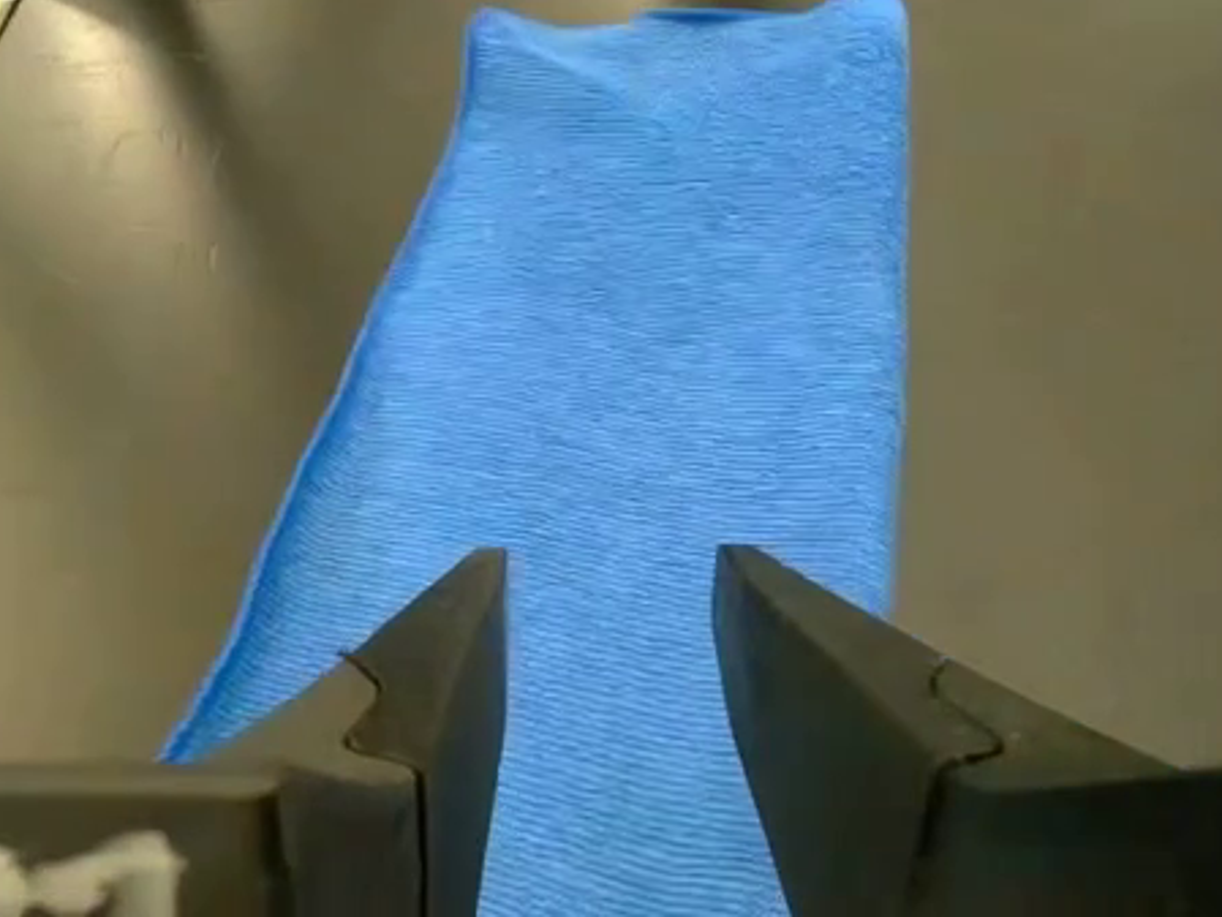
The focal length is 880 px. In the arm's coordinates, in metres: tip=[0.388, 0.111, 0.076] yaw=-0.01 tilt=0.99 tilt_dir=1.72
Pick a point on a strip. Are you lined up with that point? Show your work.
Strip: pixel (657, 346)
Going straight down, the gripper lands at: (666, 745)
Offset right in the picture ≈ 0.006 m
Offset up in the picture ≈ 0.097 m
Picture right, in the arm's axes = (cos(yaw), sin(yaw)) = (cos(-0.01), sin(-0.01)) = (1.000, -0.010)
Picture up, in the arm's axes = (-sin(yaw), cos(yaw)) = (0.010, 1.000)
Move = offset right × picture right + offset up × picture up = 0.006 × (1.000, -0.010) + 0.097 × (0.010, 1.000) = (0.007, 0.097) m
Goal = tip + move = (0.388, 0.111) + (0.007, 0.097) = (0.395, 0.208) m
Length of the move = √(0.007² + 0.097²) = 0.097 m
Lined up (within 0.02 m)? 0.097 ≥ 0.02, so no
